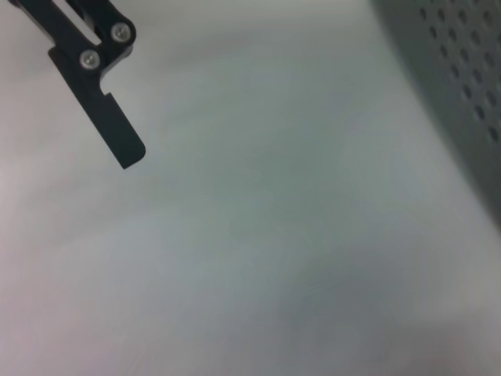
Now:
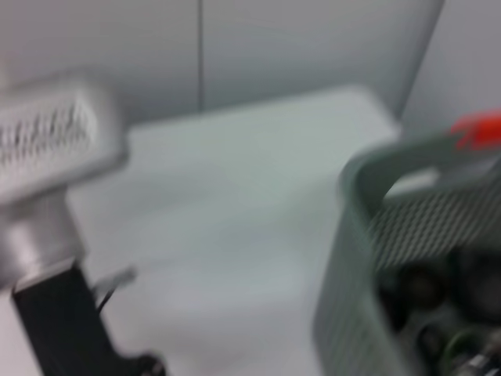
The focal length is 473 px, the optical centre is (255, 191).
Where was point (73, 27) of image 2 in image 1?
out of view
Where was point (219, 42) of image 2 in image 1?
out of view
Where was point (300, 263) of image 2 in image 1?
out of view
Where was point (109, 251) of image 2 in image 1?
out of view
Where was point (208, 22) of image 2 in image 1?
out of view
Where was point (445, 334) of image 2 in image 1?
out of view
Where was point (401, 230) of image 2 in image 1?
out of view
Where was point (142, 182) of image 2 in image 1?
out of view
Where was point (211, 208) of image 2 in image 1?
out of view
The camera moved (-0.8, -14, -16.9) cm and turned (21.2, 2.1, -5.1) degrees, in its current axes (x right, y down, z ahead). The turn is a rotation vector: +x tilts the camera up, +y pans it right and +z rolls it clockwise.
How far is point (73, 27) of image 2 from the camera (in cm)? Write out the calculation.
Match in image 1: out of view, so can't triangulate
Estimated depth ≈ 56.2 cm
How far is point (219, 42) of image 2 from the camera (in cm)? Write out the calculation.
Match in image 1: out of view, so can't triangulate
Estimated depth ≈ 63.5 cm
